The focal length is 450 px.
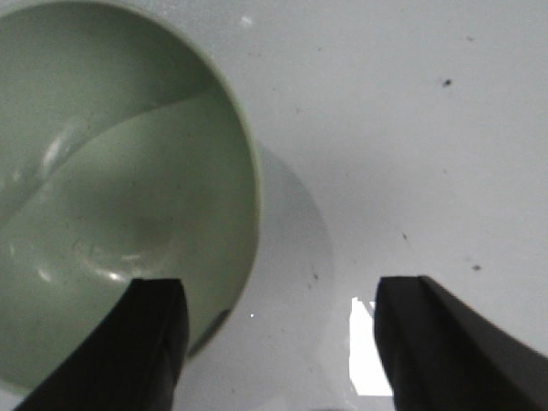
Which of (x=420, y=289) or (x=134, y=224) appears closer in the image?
(x=420, y=289)

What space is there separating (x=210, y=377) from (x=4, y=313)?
0.301 ft

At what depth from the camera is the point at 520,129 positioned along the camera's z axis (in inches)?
7.78

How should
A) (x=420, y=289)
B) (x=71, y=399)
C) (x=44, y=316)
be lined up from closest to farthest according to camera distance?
(x=71, y=399)
(x=420, y=289)
(x=44, y=316)

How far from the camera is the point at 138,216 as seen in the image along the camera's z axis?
21.0 cm

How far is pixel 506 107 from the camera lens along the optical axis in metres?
0.198

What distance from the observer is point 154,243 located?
0.688 ft

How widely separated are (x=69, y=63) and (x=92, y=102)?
23mm

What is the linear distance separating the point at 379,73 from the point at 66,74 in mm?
135

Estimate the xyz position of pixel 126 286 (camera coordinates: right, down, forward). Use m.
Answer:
(-0.069, 0.038, 0.211)

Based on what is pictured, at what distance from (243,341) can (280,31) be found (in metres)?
0.143

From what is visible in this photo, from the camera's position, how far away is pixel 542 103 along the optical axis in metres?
0.197

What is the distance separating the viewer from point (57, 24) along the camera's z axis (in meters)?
0.165

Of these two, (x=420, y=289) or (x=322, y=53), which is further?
(x=322, y=53)

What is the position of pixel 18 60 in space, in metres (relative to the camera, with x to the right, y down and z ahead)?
(-0.100, -0.057, 0.175)

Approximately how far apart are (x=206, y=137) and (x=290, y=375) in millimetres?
114

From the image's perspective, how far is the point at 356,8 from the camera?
202 millimetres

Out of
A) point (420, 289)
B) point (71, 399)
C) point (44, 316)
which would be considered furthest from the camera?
point (44, 316)

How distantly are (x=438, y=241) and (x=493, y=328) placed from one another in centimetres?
11.8

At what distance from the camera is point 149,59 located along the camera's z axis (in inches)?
7.21

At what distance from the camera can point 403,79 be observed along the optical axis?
20.1cm

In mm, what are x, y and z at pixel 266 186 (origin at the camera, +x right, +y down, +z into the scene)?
(-3, -9, 206)

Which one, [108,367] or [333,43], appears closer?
[108,367]
